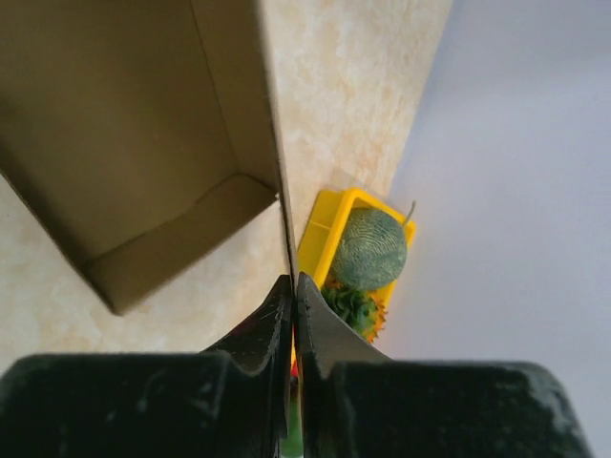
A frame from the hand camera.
what's the real distance the tray at pixel (x=330, y=224) to the surface at (x=298, y=241)
Use inches.

approximately 2.3 inches

From where this photo was taken, how far away is the tray at pixel (x=330, y=224), in inches?

approximately 19.6 inches

Work out how far the surface at (x=233, y=306) is from the camera's viewpoint. Use inches.

approximately 18.5 inches

If I'm looking through this camera, how far away is the surface at (x=139, y=337), in inches?

approximately 14.9 inches

Which is nearest the camera out of the surface at (x=538, y=58) and the surface at (x=275, y=249)?

the surface at (x=275, y=249)

depth from camera for the surface at (x=608, y=213)
Use inches.

approximately 20.3 inches

